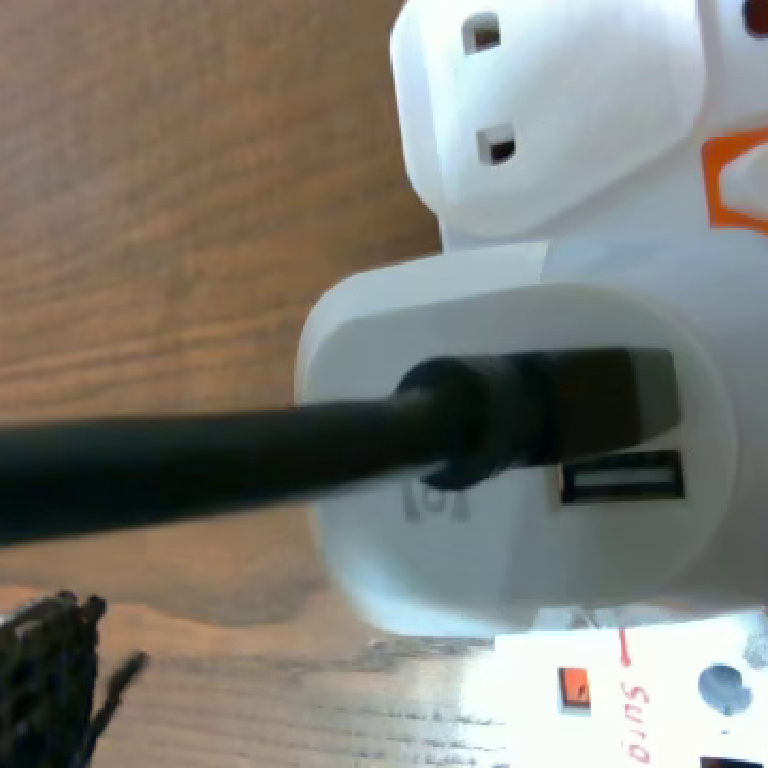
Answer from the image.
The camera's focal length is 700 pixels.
Taken left-right from the claw, the white adapter located at <688, 532> is located 2.9 cm right.
Looking through the wrist camera, the vertical separation between the gripper's forward line and the white adapter located at <688, 532> is 2.6 cm up.
